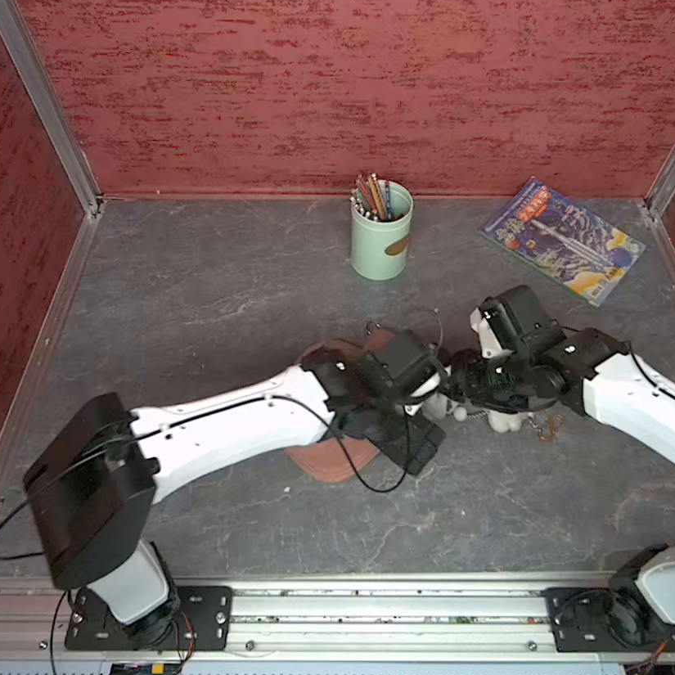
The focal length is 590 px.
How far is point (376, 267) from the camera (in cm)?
109.9
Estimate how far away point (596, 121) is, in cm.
113.1
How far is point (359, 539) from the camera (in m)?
0.822
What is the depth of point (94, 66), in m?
1.031
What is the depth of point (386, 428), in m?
0.679
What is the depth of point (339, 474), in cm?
85.5
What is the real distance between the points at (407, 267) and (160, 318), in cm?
45.9
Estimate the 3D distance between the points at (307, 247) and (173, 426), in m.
0.699
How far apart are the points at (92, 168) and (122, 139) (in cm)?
11.1
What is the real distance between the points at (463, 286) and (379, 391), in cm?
51.2
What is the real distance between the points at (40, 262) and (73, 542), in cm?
77.3
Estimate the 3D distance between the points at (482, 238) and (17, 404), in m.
0.883
